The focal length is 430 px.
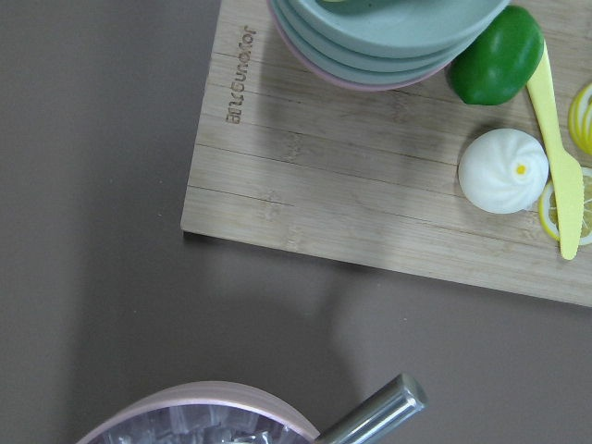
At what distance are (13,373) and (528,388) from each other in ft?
1.334

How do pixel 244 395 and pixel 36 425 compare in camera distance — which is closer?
pixel 244 395

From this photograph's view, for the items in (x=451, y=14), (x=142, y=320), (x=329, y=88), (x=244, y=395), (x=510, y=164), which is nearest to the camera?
(x=451, y=14)

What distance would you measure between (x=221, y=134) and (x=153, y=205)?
0.077 metres

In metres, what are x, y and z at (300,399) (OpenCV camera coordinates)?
(0.002, 0.141, 0.338)

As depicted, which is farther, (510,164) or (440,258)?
(440,258)

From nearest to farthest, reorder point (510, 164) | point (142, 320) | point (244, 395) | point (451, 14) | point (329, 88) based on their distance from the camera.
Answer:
point (451, 14), point (244, 395), point (510, 164), point (329, 88), point (142, 320)

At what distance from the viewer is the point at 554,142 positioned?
0.315 meters

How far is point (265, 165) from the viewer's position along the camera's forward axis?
313 millimetres

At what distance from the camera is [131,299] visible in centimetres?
33.1

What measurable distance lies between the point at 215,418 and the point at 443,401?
18.7 centimetres

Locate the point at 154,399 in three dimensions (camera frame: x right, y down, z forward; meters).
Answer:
(-0.083, 0.105, 0.251)

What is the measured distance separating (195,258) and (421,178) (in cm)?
18.1

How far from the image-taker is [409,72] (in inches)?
9.24

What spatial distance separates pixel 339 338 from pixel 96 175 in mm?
226

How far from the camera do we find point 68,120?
1.062 feet

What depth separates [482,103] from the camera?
29.1cm

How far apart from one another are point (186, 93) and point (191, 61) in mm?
25

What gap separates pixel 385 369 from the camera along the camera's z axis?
0.338 metres

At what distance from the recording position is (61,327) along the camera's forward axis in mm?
331

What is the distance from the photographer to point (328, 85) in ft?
1.021

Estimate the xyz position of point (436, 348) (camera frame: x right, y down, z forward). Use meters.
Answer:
(0.110, 0.101, 0.338)
